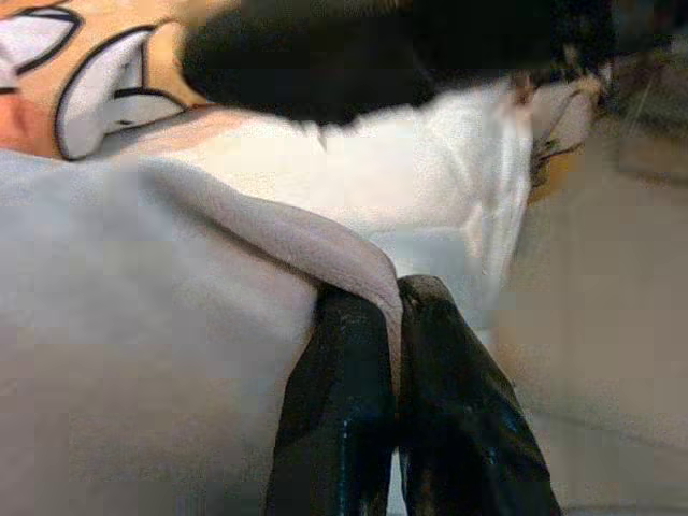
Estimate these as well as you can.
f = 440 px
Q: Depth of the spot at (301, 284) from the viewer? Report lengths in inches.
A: 3.3 in
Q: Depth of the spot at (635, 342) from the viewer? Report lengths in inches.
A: 32.9 in
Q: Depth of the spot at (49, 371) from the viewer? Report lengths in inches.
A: 2.9 in
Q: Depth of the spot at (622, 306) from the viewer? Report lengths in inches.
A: 33.8 in
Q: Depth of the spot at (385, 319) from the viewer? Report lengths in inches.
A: 3.0 in
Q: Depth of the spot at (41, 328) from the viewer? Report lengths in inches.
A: 3.1 in
